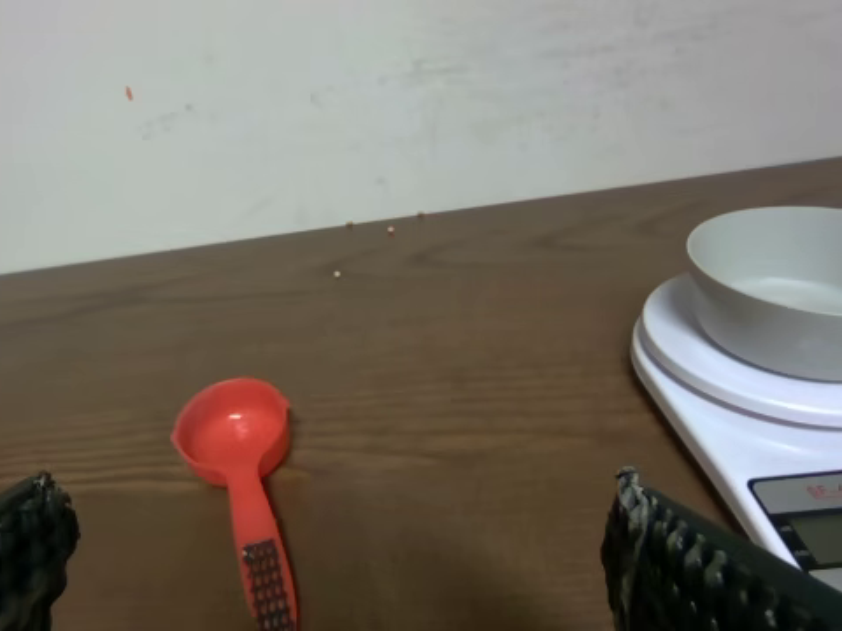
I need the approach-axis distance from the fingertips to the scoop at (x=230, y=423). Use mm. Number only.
207
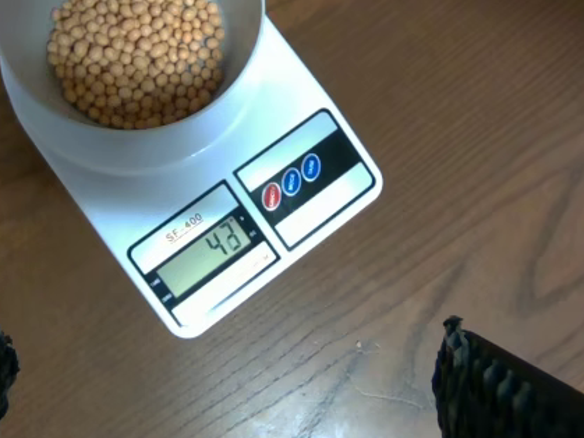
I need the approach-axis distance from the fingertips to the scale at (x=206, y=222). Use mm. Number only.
147
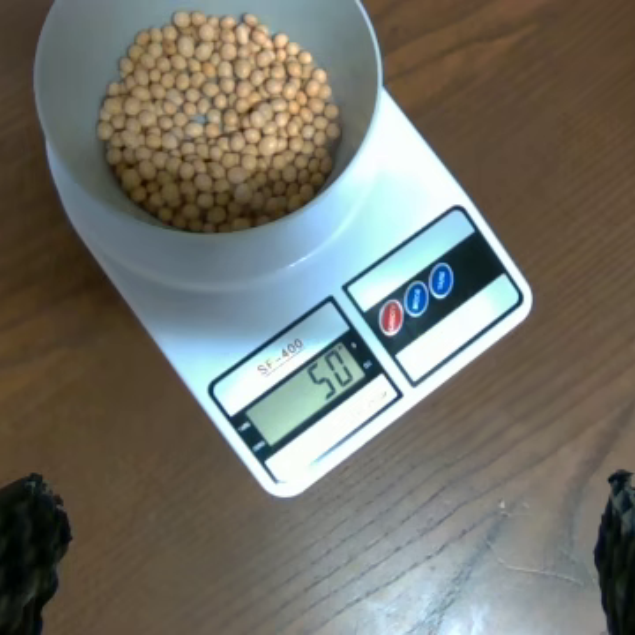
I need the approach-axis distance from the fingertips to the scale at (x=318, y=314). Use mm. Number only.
155
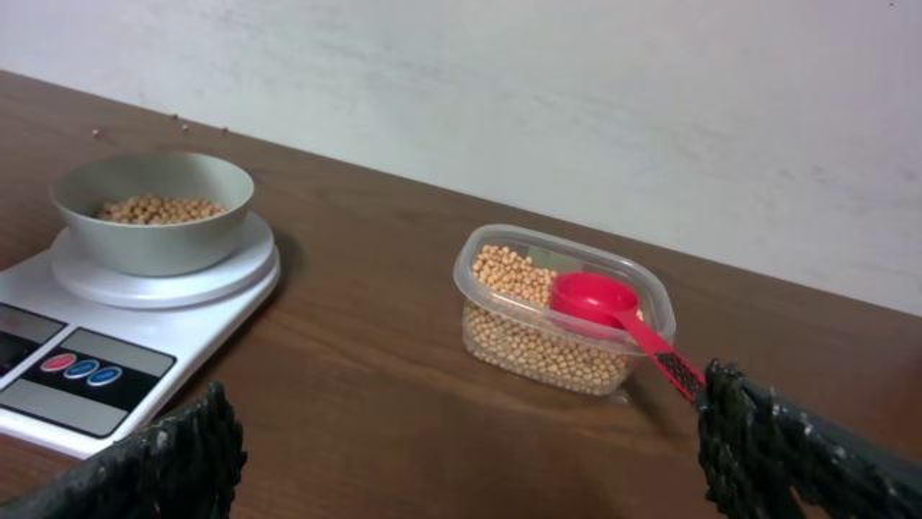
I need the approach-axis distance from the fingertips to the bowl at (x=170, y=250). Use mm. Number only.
190
